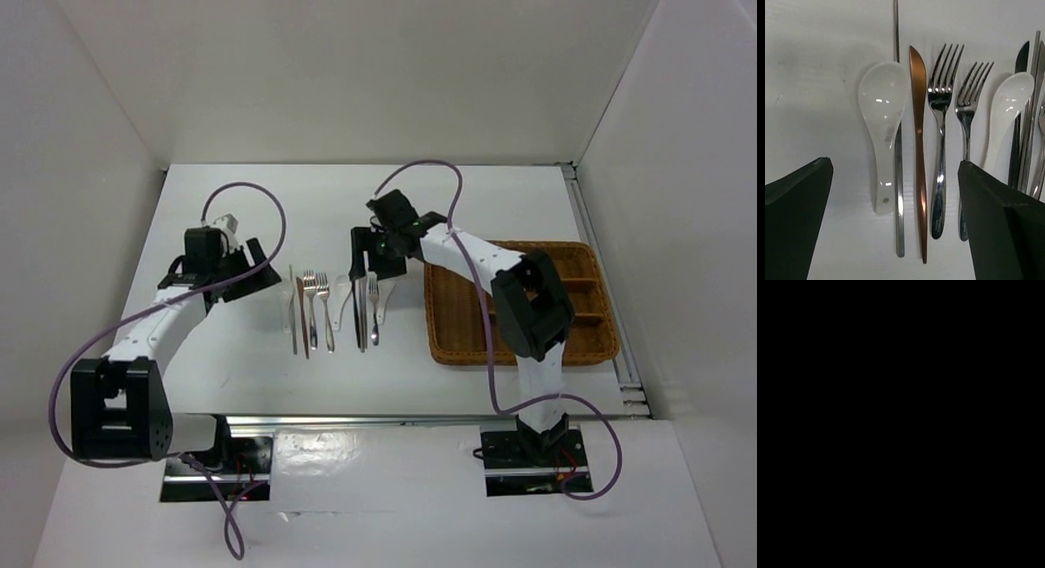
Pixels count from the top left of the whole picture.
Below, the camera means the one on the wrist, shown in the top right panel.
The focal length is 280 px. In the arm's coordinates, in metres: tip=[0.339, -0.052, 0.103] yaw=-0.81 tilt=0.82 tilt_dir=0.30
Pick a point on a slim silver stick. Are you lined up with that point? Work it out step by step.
Slim silver stick: pixel (897, 174)
Going straight down, the gripper lands at: (849, 138)
Error right in the image ≈ 0.043 m
Error up in the image ≈ -0.037 m
Image right, in the arm's axes = (cos(yaw), sin(yaw)) = (cos(-0.81), sin(-0.81)) = (0.689, -0.724)
Image up, in the arm's axes = (-sin(yaw), cos(yaw)) = (0.724, 0.689)
Move = error right × image right + error up × image up = 0.043 × (0.689, -0.724) + (-0.037) × (0.724, 0.689) = (0.003, -0.057) m
New position = tip + move = (0.339, -0.052) + (0.003, -0.057) = (0.342, -0.109) m
Distance to move = √(0.003² + (-0.057)²) = 0.057 m
Lined up (within 0.02 m)? 0.057 ≥ 0.02, so no
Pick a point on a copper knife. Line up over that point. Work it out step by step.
Copper knife: pixel (918, 139)
Going straight down, the gripper lands at: (849, 138)
Error right in the image ≈ 0.064 m
Error up in the image ≈ -0.006 m
Image right, in the arm's axes = (cos(yaw), sin(yaw)) = (cos(-0.81), sin(-0.81)) = (0.689, -0.724)
Image up, in the arm's axes = (-sin(yaw), cos(yaw)) = (0.724, 0.689)
Move = error right × image right + error up × image up = 0.064 × (0.689, -0.724) + (-0.006) × (0.724, 0.689) = (0.040, -0.050) m
New position = tip + move = (0.339, -0.052) + (0.040, -0.050) = (0.379, -0.102) m
Distance to move = √(0.040² + (-0.050)²) = 0.064 m
Already lined up (within 0.02 m)? 0.064 ≥ 0.02, so no
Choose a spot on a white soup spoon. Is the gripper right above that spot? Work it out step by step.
White soup spoon: pixel (882, 103)
Going straight down, the gripper lands at: (849, 138)
Error right in the image ≈ 0.027 m
Error up in the image ≈ 0.028 m
Image right, in the arm's axes = (cos(yaw), sin(yaw)) = (cos(-0.81), sin(-0.81)) = (0.689, -0.724)
Image up, in the arm's axes = (-sin(yaw), cos(yaw)) = (0.724, 0.689)
Move = error right × image right + error up × image up = 0.027 × (0.689, -0.724) + 0.028 × (0.724, 0.689) = (0.039, 0.000) m
New position = tip + move = (0.339, -0.052) + (0.039, 0.000) = (0.378, -0.052) m
Distance to move = √(0.039² + 0.000²) = 0.039 m
Lined up (within 0.02 m)? 0.039 ≥ 0.02, so no
